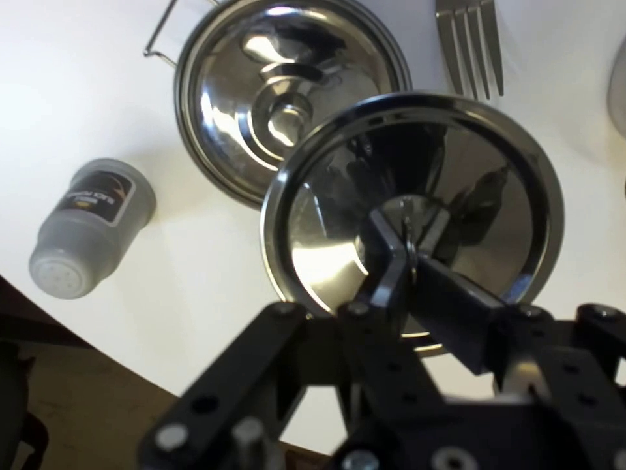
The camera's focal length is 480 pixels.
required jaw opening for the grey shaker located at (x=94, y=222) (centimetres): 3.9
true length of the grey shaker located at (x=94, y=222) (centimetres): 7.5
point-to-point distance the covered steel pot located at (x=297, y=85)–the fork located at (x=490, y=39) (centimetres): 9.1
